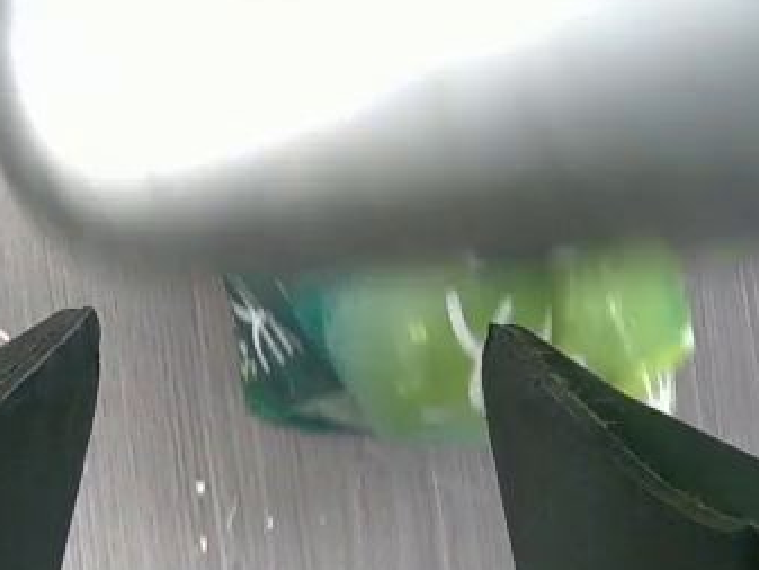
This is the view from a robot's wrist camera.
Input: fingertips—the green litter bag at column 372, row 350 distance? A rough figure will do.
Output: 0.07 meters.
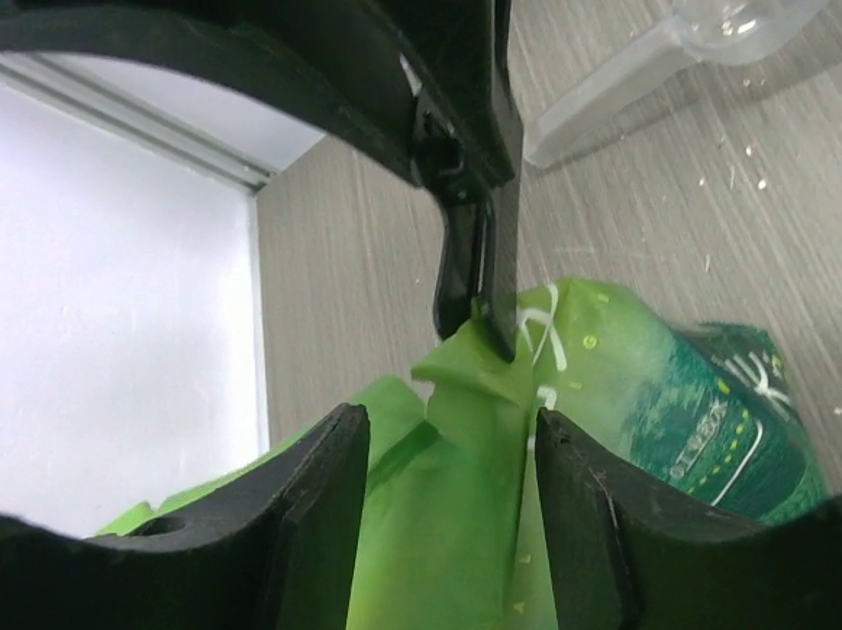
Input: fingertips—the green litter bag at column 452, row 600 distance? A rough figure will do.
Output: 0.05 meters.
